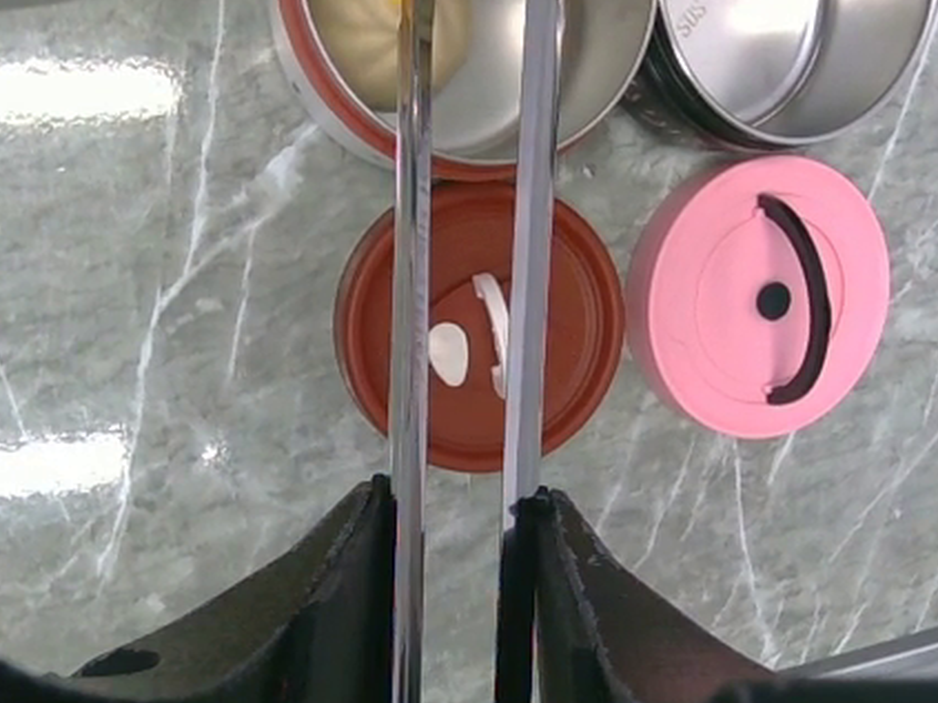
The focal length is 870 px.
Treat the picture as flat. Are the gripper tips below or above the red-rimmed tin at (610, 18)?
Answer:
below
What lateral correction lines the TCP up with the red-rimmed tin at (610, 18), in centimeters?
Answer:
3.9 right
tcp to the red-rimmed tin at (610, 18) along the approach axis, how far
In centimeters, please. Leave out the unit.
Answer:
19.3
